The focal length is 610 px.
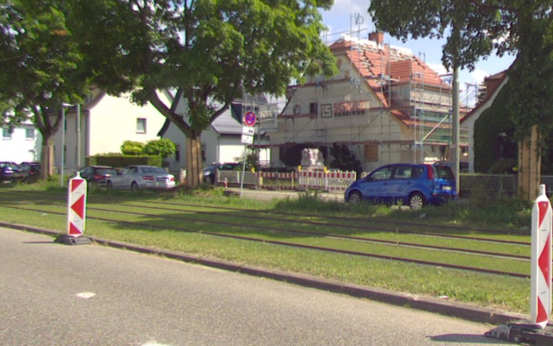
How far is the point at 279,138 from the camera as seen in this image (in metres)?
45.4

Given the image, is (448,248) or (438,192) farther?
(438,192)

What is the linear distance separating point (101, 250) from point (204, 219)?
6472 mm

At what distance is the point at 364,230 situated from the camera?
13.9m

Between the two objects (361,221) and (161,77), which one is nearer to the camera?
(361,221)

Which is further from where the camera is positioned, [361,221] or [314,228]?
[361,221]

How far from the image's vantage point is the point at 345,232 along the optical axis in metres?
13.7

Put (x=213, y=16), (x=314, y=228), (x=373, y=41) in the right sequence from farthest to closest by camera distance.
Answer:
1. (x=373, y=41)
2. (x=213, y=16)
3. (x=314, y=228)

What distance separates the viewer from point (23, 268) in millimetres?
9210

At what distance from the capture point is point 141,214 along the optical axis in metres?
20.2

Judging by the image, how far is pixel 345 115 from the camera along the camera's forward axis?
1529 inches

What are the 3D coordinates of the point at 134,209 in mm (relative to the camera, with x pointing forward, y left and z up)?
(22317, 4721, -1188)

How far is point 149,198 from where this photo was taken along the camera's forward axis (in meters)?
27.6

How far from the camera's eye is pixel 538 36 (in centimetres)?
1506

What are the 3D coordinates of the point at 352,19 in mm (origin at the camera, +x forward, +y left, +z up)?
(38327, -4814, 9439)

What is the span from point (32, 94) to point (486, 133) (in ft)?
102

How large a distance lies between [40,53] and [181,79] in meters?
17.2

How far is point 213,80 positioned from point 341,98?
17.1m

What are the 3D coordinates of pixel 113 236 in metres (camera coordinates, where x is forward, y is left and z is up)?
(12.85, 3.10, -1.20)

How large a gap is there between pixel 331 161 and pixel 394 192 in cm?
2206

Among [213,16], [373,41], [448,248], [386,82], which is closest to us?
[448,248]

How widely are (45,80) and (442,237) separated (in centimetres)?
3151

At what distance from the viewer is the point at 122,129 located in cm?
6640
